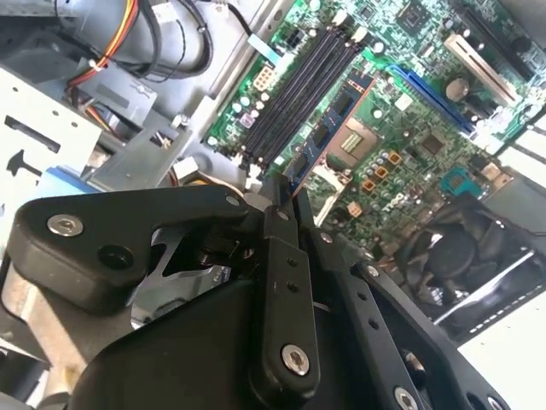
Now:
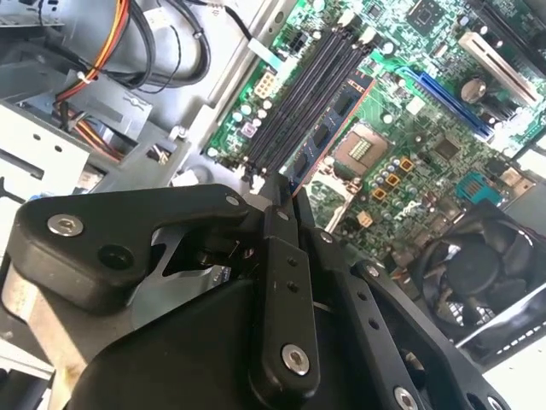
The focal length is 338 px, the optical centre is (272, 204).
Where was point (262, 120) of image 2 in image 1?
[259, 111]
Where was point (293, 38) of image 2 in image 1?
[290, 35]
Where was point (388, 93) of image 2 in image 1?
[378, 90]
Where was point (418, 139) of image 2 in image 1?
[406, 134]
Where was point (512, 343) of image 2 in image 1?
[484, 322]
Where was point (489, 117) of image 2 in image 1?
[472, 115]
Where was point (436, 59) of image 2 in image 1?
[423, 59]
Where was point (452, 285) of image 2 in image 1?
[433, 270]
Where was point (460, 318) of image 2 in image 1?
[440, 301]
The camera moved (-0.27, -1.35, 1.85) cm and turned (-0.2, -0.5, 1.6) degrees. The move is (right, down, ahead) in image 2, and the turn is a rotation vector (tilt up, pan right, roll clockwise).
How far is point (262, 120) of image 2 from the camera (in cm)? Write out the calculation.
In image 1: (259, 111)
Lens distortion: small
Corrected for the turn = (259, 111) rotated by (0.2, 0.5, -1.6) degrees = (259, 110)
Parallax in y = 110 - 120 = -10 px
Pixels from centre = 110 - 204 = -94 px
Depth = (focal length * move down - pixels from centre * move ahead) / parallax = (338 * (-1.35) - (-94) * 1.85) / (-10) = (-456.3 - (-173.9)) / (-10) = -282.4 / (-10) = 28.2 cm
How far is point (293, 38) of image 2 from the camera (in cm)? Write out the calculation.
In image 1: (290, 35)
Lens distortion: small
Corrected for the turn = (290, 35) rotated by (0.2, 0.5, -1.6) degrees = (288, 33)
Parallax in x = 288 - 293 = -5 px, too small to triangulate
Depth by eye: about 26.2 cm
